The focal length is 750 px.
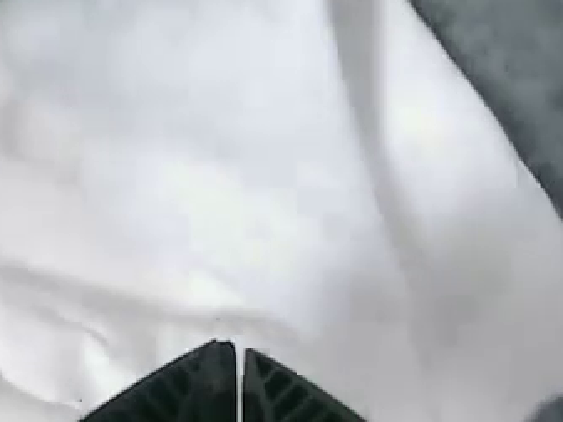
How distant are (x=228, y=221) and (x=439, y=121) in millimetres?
58

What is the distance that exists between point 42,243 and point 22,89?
0.036 m

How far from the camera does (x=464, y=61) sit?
0.190m

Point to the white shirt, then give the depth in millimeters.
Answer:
[153,158], 178 millimeters

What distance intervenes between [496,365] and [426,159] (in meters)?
0.060

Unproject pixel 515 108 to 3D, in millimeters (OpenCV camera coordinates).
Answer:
(60, -26, 194)

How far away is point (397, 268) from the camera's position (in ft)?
0.625

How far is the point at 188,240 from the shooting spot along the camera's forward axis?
0.597 feet

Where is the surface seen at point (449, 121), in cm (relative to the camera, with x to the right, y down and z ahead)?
(4.2, -2.2, 18.9)

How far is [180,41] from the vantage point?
0.575 ft

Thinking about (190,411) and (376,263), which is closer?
(190,411)

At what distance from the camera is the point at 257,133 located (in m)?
0.180

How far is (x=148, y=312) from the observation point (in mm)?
185

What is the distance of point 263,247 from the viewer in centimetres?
18.5

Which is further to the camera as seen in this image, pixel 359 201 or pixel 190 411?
pixel 359 201

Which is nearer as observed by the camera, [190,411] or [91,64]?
[190,411]

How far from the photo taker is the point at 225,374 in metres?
0.125

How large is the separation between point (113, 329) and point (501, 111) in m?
0.112
